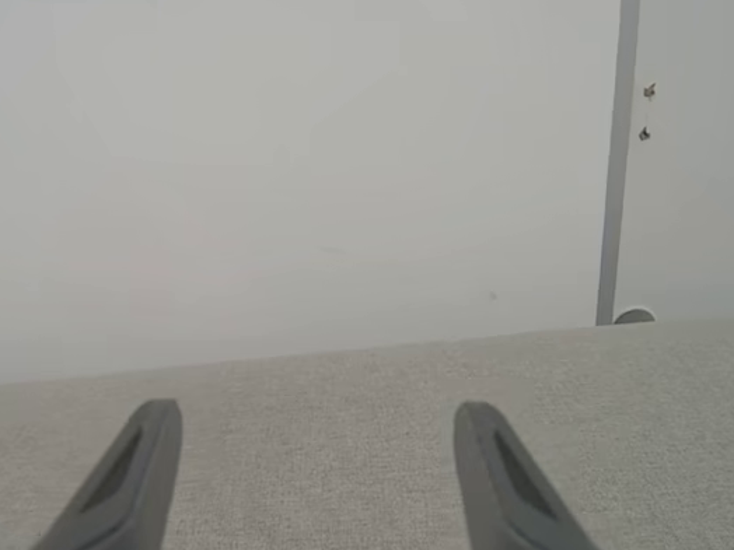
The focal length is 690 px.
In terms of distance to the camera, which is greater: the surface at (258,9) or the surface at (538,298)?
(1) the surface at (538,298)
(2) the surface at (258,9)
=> 1
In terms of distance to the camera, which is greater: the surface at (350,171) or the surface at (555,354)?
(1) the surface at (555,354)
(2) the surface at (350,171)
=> 2
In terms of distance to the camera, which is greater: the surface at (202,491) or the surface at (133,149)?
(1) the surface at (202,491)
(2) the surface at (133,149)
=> 2
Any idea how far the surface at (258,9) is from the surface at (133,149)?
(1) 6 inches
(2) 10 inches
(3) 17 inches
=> 1
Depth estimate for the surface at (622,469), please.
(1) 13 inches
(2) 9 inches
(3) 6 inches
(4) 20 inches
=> 1
